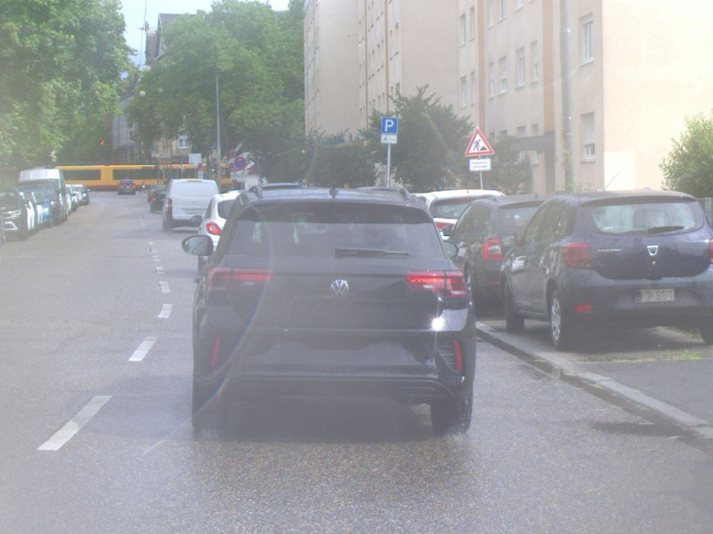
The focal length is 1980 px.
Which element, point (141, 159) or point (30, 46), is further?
point (30, 46)

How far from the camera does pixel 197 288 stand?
1148cm

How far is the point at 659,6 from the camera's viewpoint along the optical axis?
53550mm

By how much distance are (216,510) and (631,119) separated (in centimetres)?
4507

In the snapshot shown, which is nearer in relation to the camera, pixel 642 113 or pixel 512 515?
pixel 512 515

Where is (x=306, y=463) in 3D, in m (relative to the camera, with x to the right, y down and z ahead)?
(-0.29, 1.12, 11.47)

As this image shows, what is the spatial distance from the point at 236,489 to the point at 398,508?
200 cm

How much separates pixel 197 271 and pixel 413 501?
7.76 feet

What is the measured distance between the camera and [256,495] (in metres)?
10.6

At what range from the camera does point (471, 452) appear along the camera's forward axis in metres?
11.8

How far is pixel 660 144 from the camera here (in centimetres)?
5373

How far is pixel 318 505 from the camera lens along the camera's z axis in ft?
31.7

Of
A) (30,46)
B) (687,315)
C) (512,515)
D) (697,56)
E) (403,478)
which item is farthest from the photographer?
(30,46)

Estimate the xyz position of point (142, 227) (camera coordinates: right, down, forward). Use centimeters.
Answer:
(-124, -23, 1151)

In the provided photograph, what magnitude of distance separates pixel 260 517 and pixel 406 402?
240 cm

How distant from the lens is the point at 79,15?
195 feet

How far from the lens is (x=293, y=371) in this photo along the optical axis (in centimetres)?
1156

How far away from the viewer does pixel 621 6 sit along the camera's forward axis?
53.5 meters

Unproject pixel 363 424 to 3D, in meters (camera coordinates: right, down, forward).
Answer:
(0.04, 0.91, 11.49)

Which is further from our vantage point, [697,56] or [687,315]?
[697,56]

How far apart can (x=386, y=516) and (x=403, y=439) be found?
8.37ft

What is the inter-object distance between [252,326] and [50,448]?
1.48m

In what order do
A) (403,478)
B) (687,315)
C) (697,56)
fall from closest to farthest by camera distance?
(403,478), (687,315), (697,56)
